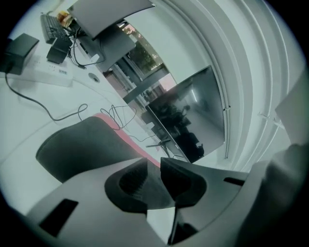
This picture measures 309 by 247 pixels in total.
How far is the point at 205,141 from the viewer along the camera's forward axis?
450mm

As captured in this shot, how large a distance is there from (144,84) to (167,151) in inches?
25.43

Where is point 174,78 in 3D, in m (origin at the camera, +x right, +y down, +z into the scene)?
(0.186, -0.426, 0.634)

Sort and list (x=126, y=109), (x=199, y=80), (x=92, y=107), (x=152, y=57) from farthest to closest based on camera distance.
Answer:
(x=152, y=57) → (x=126, y=109) → (x=199, y=80) → (x=92, y=107)

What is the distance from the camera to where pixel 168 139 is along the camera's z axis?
0.507m

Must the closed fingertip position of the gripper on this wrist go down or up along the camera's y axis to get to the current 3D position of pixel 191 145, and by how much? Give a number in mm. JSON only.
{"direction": "down", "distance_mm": 101}

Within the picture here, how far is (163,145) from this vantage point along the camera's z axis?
523 millimetres

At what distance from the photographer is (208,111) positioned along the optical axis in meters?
0.344

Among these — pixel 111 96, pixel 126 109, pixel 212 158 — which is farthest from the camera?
pixel 212 158

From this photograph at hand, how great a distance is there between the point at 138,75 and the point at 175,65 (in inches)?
14.93

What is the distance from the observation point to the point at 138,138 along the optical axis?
0.332 meters

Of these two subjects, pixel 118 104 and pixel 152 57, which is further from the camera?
pixel 152 57

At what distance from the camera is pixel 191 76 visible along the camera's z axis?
10.45 inches

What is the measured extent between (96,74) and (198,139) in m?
0.712

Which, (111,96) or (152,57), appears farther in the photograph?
(152,57)

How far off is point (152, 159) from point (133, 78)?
0.737 m

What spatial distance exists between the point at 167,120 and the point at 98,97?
31.3 cm

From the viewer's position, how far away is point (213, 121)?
376 mm

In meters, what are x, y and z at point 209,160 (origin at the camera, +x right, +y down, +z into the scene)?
(1.273, 0.889, 1.366)

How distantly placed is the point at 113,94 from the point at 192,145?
57.7 cm

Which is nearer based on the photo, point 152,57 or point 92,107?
point 92,107

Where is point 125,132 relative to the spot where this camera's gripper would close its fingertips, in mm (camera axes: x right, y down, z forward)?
(-120, -15, 161)

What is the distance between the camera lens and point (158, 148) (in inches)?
18.13

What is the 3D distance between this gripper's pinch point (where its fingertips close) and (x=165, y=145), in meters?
0.443

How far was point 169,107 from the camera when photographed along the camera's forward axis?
32.2 cm

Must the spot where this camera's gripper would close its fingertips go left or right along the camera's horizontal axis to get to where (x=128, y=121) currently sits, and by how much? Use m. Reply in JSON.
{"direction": "left", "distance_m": 0.133}

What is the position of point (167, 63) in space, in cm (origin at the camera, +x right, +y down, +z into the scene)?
(12.1, -54.9, 56.8)
